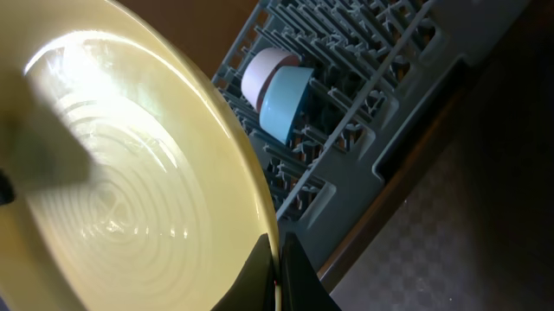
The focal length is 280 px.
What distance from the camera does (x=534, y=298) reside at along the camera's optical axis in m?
0.199

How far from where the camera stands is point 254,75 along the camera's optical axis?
44.7cm

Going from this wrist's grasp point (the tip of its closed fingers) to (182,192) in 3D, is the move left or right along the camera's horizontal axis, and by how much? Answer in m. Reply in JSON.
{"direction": "left", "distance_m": 0.039}

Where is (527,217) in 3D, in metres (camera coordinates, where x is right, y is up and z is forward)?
(0.198, -0.050, 0.218)

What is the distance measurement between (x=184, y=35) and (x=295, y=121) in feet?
1.896

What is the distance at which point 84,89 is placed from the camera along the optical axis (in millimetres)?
127

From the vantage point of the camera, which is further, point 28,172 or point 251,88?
point 251,88

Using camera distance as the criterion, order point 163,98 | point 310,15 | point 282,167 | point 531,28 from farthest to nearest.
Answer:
point 310,15 → point 282,167 → point 531,28 → point 163,98

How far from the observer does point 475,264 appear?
0.757 feet

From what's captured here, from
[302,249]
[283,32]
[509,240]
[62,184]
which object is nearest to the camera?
[302,249]

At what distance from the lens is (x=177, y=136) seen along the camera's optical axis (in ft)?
0.372

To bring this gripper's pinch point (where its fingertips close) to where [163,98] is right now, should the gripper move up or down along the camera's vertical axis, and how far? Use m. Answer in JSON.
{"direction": "up", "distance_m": 0.057}

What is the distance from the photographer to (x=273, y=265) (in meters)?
0.073

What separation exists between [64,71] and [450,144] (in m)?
0.318

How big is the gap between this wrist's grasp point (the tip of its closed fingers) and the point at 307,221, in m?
0.228

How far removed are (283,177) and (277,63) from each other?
0.178 meters

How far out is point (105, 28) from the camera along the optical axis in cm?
10.9

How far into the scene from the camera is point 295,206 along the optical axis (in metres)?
0.314

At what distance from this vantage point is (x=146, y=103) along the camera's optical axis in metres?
0.116

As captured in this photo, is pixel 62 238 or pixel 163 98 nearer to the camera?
pixel 163 98

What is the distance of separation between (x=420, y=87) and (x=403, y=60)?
3.5 cm

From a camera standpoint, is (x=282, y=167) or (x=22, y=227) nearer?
(x=22, y=227)

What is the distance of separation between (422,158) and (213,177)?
10.36 inches

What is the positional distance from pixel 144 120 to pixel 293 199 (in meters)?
0.197

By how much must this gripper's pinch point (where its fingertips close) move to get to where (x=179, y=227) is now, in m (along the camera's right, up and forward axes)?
(-0.042, 0.002, 0.031)

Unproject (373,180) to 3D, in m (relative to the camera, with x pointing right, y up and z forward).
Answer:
(0.112, -0.031, 0.317)

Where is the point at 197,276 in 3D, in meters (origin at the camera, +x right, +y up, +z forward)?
(-0.035, -0.056, 0.127)
